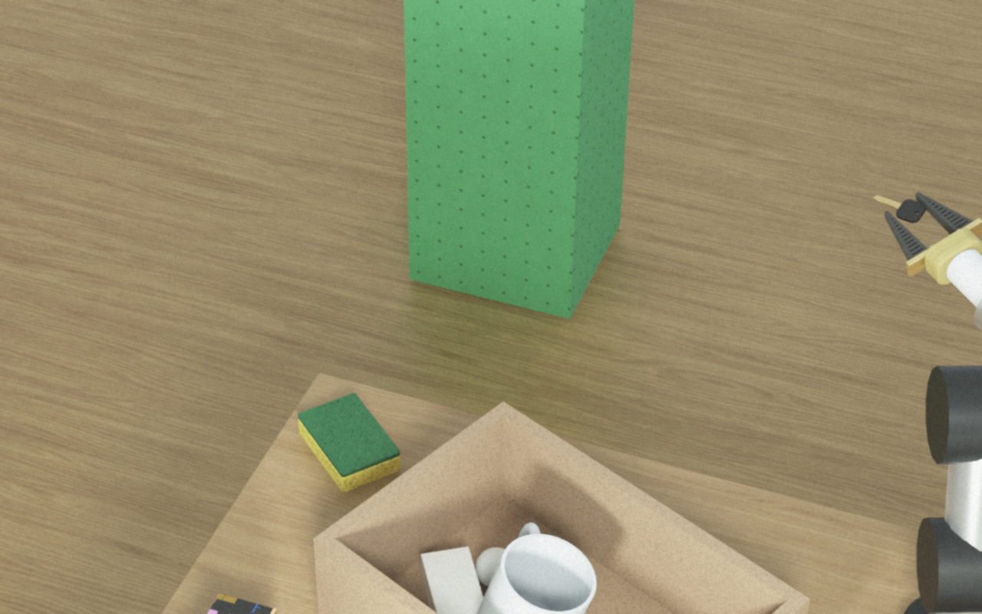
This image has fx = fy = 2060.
Along the viewing direction, how far away is the sponge at 349,442 (m)? Leave out the unit. 2.15
Along the viewing direction, how far away is the mug at 540,577 (m)? Leave out the unit. 1.96
Along the viewing direction, how far away is the key at 904,209 (m)? Leave out the unit. 2.18
Along the viewing direction, how far away is pixel 909,464 (m)? Leave out the unit. 3.20
